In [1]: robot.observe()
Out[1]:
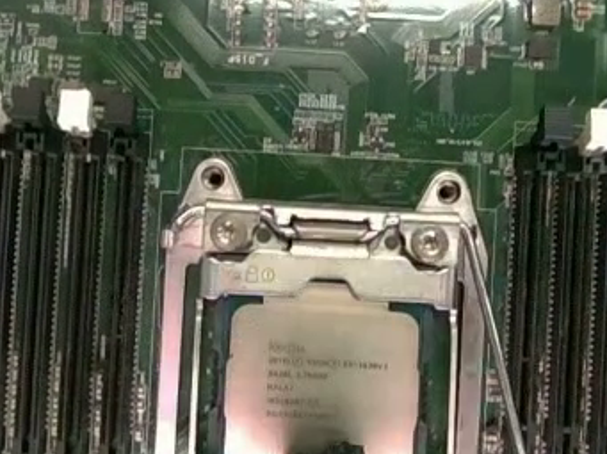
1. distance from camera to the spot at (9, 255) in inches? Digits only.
6.6
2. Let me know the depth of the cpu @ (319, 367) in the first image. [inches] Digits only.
6.4
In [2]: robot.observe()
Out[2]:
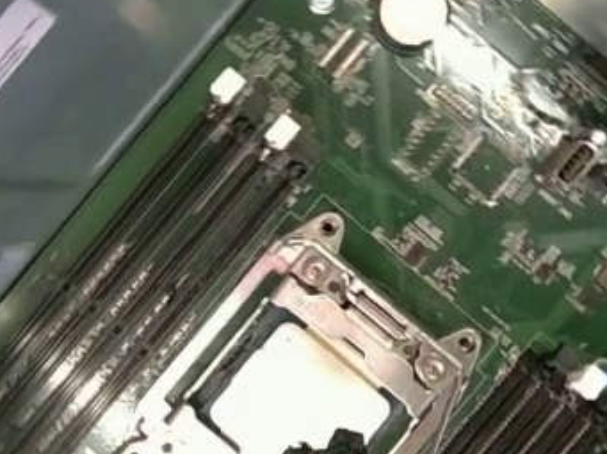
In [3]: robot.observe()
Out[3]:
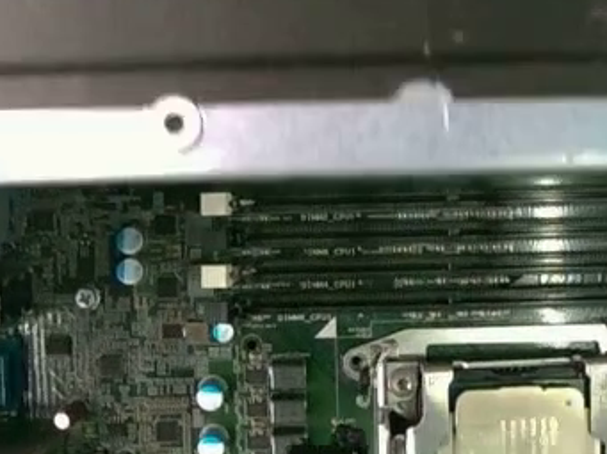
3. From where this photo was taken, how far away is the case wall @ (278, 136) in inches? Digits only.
2.6
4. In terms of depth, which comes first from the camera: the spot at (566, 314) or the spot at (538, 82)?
spot at (538, 82)
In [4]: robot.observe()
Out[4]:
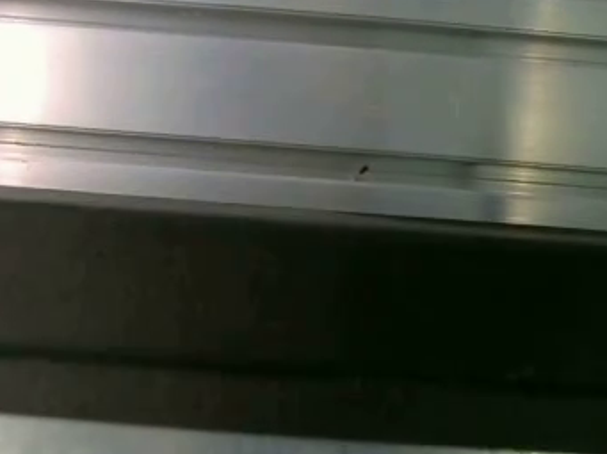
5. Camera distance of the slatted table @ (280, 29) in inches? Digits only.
8.1
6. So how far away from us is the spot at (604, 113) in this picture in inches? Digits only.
7.9
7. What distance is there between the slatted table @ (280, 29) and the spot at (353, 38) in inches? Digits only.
0.8
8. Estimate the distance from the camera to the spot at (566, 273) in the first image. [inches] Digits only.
6.7
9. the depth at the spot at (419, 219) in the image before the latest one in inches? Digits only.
8.5
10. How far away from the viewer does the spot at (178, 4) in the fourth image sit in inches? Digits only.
7.9
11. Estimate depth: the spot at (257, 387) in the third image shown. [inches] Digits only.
8.6
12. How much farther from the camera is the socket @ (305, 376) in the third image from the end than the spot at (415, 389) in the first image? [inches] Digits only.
2.0
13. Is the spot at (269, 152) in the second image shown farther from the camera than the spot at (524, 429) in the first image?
Yep.
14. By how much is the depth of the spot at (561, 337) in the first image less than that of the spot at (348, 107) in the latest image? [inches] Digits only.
1.4
